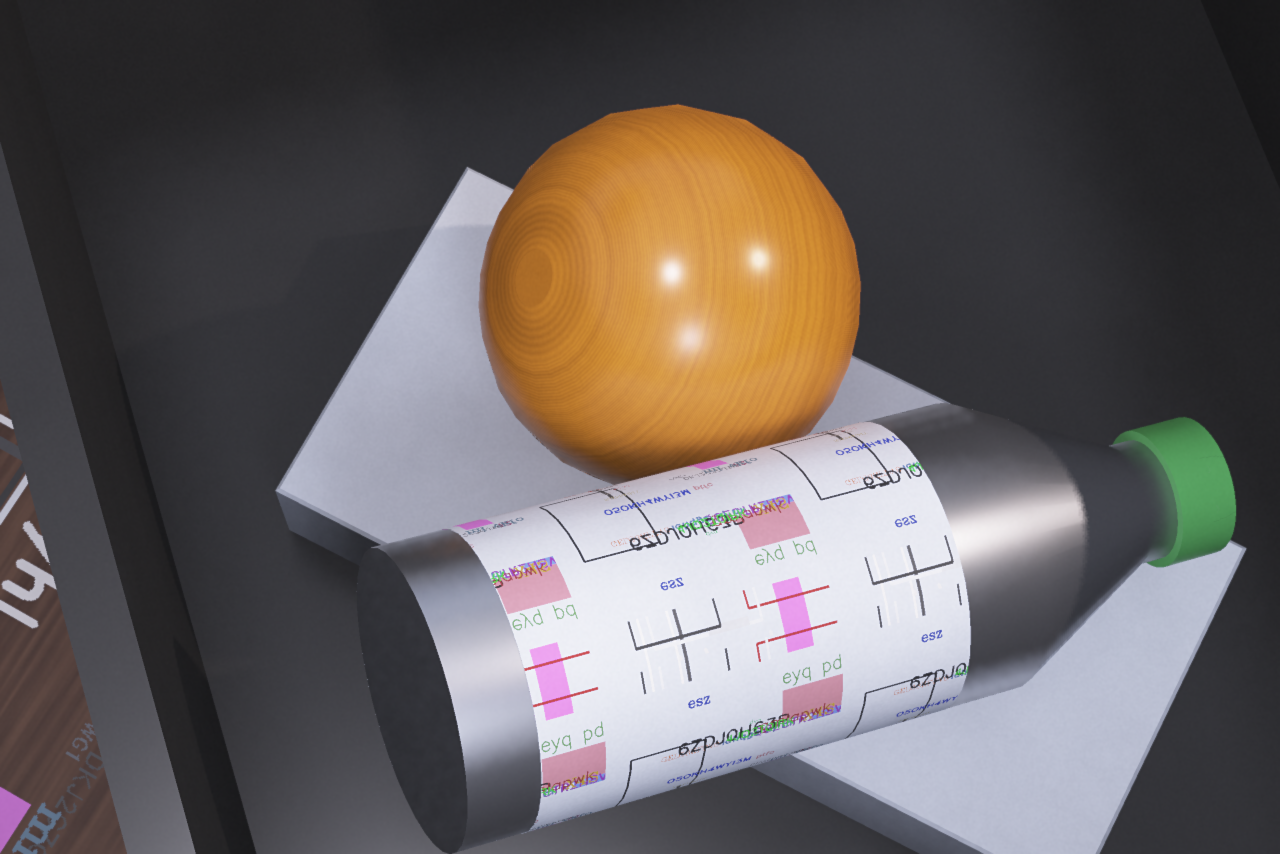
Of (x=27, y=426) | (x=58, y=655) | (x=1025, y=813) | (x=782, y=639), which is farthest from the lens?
(x=58, y=655)

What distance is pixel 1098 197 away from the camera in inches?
29.06

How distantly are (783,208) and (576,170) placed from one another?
0.04m

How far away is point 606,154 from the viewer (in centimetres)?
62.6

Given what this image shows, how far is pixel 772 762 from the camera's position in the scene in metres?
0.68

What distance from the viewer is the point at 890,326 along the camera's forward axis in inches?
28.63

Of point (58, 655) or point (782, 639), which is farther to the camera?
point (58, 655)

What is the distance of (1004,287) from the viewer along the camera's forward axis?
73.1 cm

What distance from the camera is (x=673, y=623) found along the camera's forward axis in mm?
584

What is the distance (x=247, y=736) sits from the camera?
2.279 ft

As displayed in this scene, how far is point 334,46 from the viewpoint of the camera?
29.54 inches

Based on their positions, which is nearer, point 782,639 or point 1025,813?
point 782,639

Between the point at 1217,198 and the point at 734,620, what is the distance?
214mm

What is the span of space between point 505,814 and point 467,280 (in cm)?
15.7

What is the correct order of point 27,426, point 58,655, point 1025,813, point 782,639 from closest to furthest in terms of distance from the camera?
point 27,426 → point 782,639 → point 1025,813 → point 58,655

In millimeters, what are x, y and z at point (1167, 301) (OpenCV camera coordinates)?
(126, -30, 730)

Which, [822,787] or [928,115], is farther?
[928,115]

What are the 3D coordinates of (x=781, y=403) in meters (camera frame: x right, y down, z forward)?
(0.029, -0.005, 0.626)

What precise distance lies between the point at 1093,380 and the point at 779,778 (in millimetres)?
123

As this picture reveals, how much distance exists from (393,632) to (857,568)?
0.299 ft

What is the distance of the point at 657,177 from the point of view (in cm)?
61.9

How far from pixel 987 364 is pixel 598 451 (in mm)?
132

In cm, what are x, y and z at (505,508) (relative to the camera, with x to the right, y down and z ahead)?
(-3.0, 1.8, 67.9)
